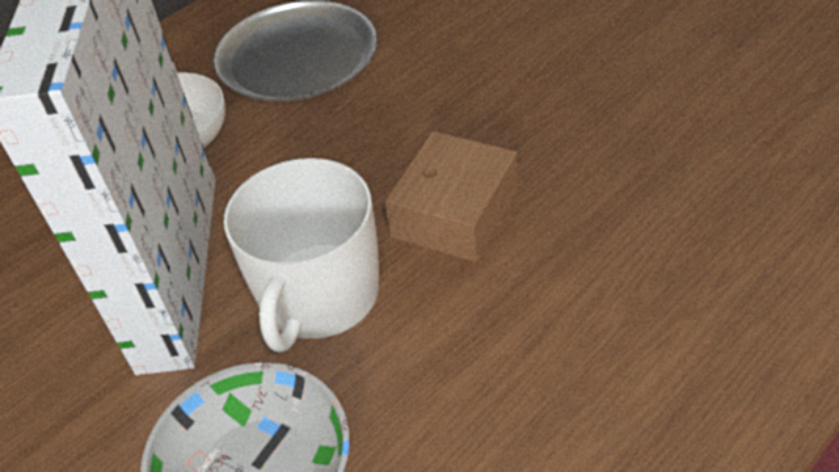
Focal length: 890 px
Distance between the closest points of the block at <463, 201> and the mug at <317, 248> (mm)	22mm
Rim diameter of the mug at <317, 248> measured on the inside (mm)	91mm
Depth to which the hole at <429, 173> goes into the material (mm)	6mm
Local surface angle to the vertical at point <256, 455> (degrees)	90°
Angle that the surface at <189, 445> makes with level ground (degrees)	42°
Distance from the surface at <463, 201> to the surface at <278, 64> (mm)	280mm
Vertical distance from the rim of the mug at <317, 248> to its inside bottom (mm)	80mm
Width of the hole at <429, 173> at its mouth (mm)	11mm
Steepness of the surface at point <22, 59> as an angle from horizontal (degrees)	0°
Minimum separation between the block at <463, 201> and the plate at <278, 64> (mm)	128mm
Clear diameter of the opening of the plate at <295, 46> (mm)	149mm
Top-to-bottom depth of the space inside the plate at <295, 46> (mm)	9mm
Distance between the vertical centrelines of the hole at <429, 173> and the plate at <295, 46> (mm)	241mm
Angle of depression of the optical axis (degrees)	47°
